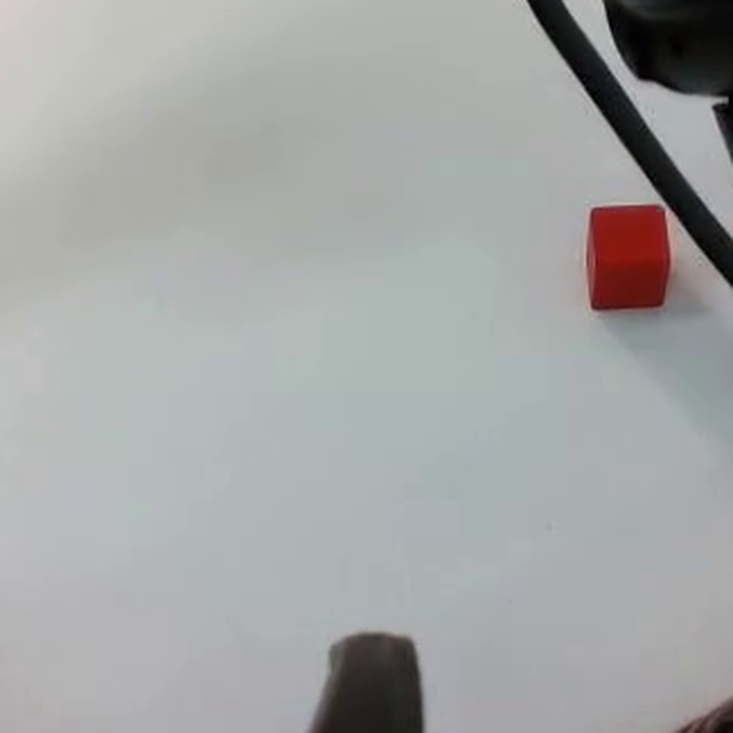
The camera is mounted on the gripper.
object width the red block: 0.03 m
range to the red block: 0.53 m
